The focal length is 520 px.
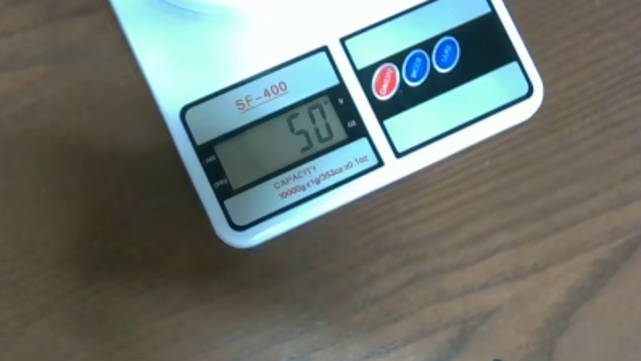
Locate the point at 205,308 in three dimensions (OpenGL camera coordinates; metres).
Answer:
(-0.048, -0.053, -0.209)

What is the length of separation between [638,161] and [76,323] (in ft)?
0.828

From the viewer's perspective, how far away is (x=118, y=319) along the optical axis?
0.203 metres

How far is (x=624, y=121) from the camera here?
25.4 centimetres

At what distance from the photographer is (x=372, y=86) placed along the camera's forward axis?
0.224 m

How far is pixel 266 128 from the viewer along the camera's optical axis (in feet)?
0.701

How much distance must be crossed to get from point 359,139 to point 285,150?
0.031 m

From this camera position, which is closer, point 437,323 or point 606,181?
point 437,323

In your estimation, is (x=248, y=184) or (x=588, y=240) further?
(x=588, y=240)

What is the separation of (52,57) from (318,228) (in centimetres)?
14.3

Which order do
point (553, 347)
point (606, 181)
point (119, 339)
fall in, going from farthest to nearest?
1. point (606, 181)
2. point (553, 347)
3. point (119, 339)

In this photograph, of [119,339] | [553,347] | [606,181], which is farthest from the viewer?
[606,181]

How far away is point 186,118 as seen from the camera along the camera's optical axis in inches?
8.20

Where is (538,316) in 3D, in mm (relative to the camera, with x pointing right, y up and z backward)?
(89, -57, -225)

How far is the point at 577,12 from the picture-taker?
0.875 ft

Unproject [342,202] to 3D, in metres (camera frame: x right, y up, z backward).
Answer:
(0.008, -0.009, -0.215)

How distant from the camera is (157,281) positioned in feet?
0.686

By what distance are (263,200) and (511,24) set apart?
13.0 cm

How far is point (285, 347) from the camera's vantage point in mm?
209

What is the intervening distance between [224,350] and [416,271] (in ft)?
0.283

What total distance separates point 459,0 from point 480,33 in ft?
0.054

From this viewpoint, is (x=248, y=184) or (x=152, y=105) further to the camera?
(x=152, y=105)

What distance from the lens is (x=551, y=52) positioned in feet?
0.851
